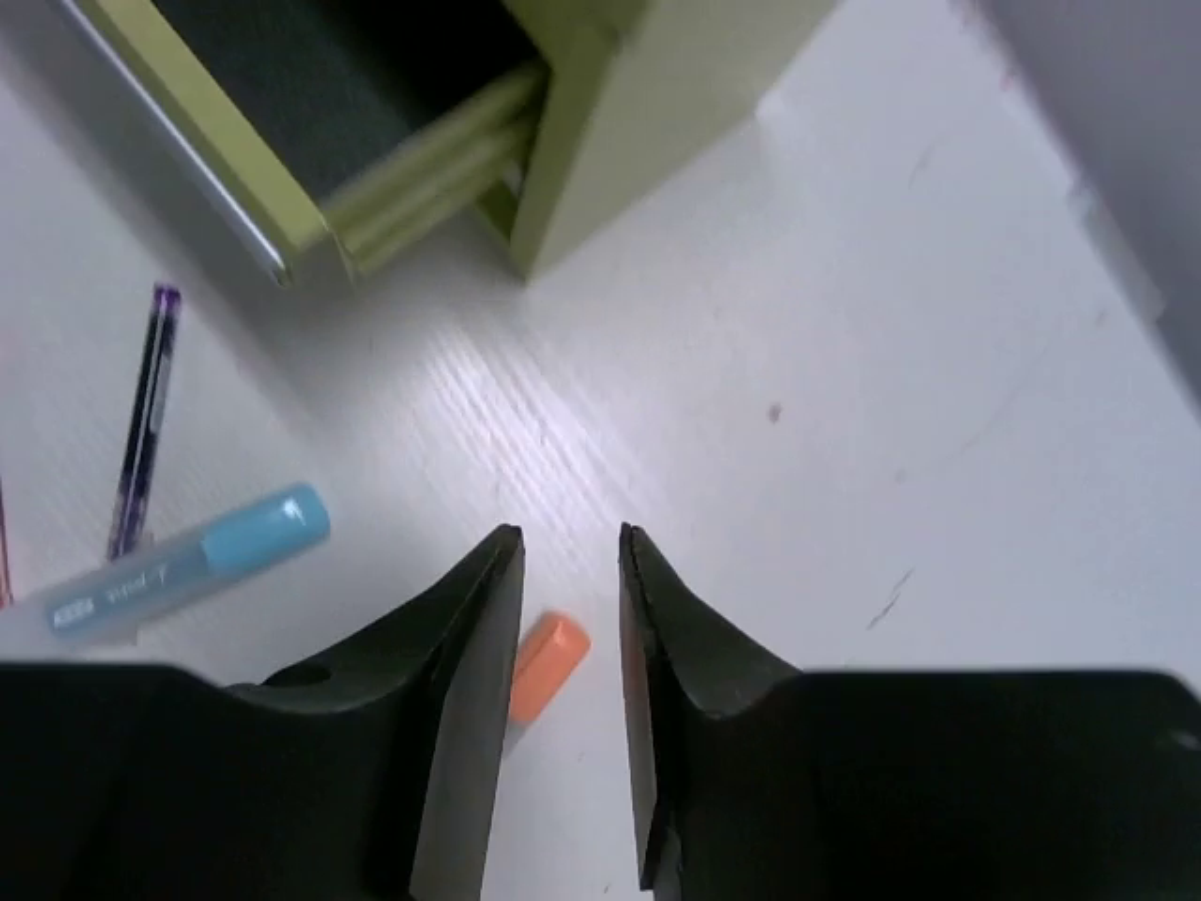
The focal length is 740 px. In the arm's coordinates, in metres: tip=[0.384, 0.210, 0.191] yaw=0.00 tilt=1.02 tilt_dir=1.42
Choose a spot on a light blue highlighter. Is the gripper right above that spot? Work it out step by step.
Light blue highlighter: at (179, 564)
Where the gripper would land: (493, 544)
Error right in the picture ≈ -0.119 m
Error up in the picture ≈ -0.009 m
Picture right, in the arm's axes = (cos(yaw), sin(yaw)) = (cos(0.00), sin(0.00)) = (1.000, 0.000)
Picture up, in the arm's axes = (-sin(yaw), cos(yaw)) = (0.000, 1.000)
Move = error right × picture right + error up × picture up = -0.119 × (1.000, 0.000) + (-0.009) × (0.000, 1.000) = (-0.119, -0.009) m
Target = tip + move = (0.384, 0.210) + (-0.119, -0.009) = (0.265, 0.201) m
Distance to move = √((-0.119)² + (-0.009)²) = 0.119 m
Lined up (within 0.02 m)? 0.119 ≥ 0.02, so no
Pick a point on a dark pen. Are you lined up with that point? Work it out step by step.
Dark pen: at (143, 423)
Where the gripper would land: (493, 544)
Error right in the picture ≈ -0.140 m
Error up in the picture ≈ 0.046 m
Picture right, in the arm's axes = (cos(yaw), sin(yaw)) = (cos(0.00), sin(0.00)) = (1.000, 0.000)
Picture up, in the arm's axes = (-sin(yaw), cos(yaw)) = (0.000, 1.000)
Move = error right × picture right + error up × picture up = -0.140 × (1.000, 0.000) + 0.046 × (0.000, 1.000) = (-0.140, 0.046) m
Target = tip + move = (0.384, 0.210) + (-0.140, 0.046) = (0.244, 0.256) m
Distance to move = √((-0.140)² + 0.046²) = 0.147 m
Lined up (within 0.02 m)? 0.147 ≥ 0.02, so no
